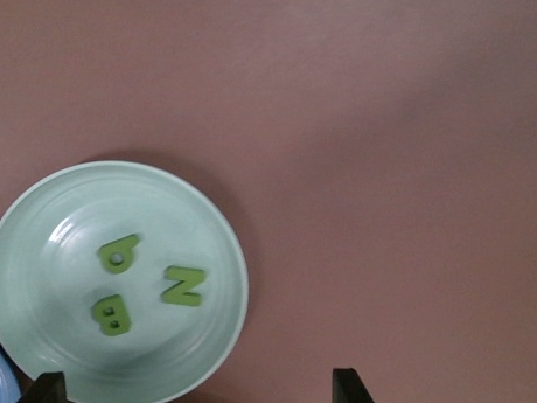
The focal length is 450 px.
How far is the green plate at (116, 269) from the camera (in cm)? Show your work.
Physical size ≈ 19.7 cm
Edge pixels: (2, 218), (230, 350)
Size in pixels = √((230 - 2)² + (350 - 218)²) = 263 px
Distance from the camera = focal length · physical size / size in pixels = 450 · 19.7 / 263 = 33.7 cm
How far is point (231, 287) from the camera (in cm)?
35.6
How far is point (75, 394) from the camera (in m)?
0.36
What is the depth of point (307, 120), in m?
0.35
